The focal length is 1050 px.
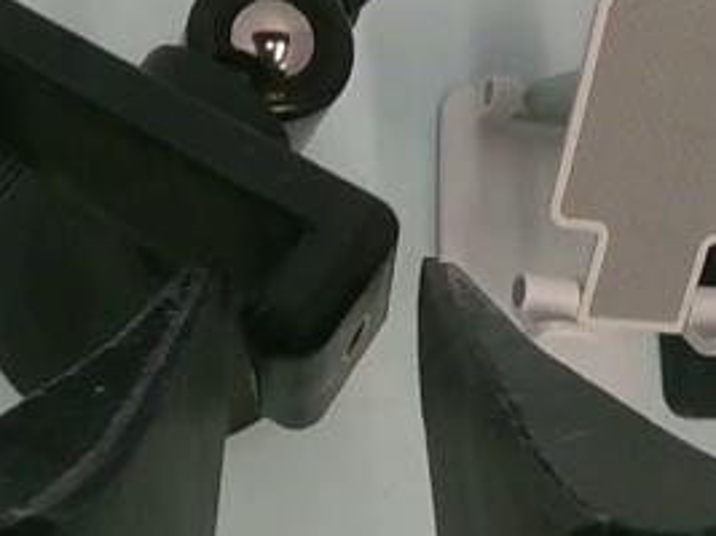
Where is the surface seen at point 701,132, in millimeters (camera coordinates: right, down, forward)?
(90, -36, 276)

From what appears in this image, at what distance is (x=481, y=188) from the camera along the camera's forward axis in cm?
35.8

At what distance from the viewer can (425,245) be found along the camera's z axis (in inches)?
13.96

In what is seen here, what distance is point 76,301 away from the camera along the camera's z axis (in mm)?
303

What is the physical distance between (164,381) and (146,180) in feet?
0.167

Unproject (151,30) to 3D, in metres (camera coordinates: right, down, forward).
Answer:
(-0.069, -0.079, 0.341)

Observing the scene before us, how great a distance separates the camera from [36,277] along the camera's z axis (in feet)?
0.987

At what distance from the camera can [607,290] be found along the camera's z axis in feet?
0.947

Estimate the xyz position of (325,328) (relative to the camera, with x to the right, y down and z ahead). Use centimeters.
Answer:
(-0.4, 0.7, 12.4)

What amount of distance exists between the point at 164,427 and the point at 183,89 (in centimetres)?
6.1

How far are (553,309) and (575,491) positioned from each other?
0.716 feet

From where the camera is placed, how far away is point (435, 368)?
0.125 meters

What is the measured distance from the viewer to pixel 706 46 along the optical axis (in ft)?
0.879

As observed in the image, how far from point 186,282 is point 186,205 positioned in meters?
0.014

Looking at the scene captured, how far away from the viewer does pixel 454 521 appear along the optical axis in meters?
0.108

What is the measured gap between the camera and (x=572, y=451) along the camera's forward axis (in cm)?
8.3
